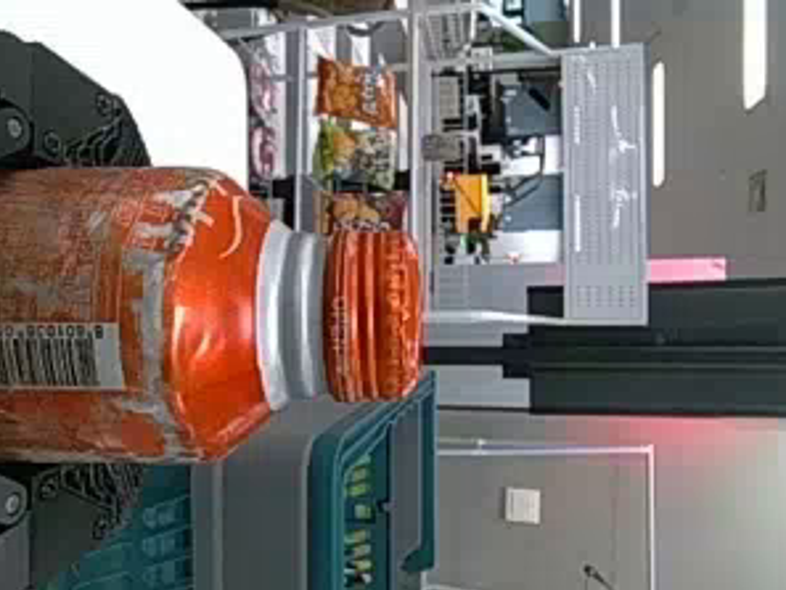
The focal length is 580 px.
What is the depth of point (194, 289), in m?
0.112
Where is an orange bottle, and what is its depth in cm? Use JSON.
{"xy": [120, 316], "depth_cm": 11.1}
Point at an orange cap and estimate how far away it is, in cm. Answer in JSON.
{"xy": [371, 310], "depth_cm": 12.6}
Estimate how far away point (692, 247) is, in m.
4.601
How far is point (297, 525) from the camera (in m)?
0.218
